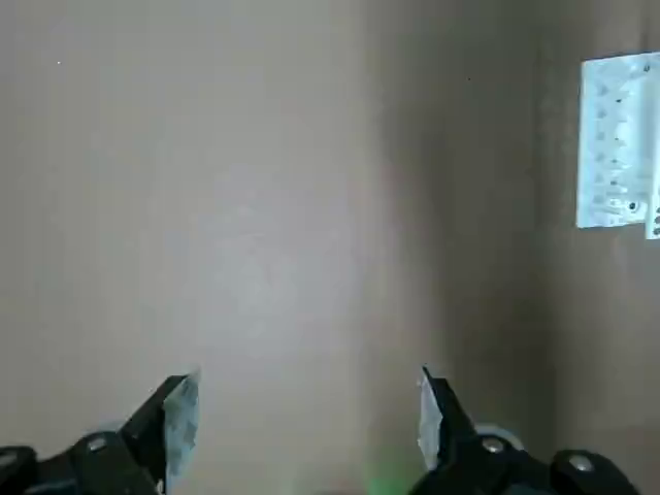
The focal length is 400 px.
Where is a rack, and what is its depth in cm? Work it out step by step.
Position in the image: (617, 140)
Endpoints: (617, 56), (617, 226)
Apparent size = 226 - 56 = 170 px
Actual size: about 22.2 cm
Distance = focal length * actual size / apparent size = 400 * 22.2 / 170 = 52.2 cm
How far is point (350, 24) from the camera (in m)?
0.51
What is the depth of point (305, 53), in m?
0.52
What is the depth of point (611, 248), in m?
0.57
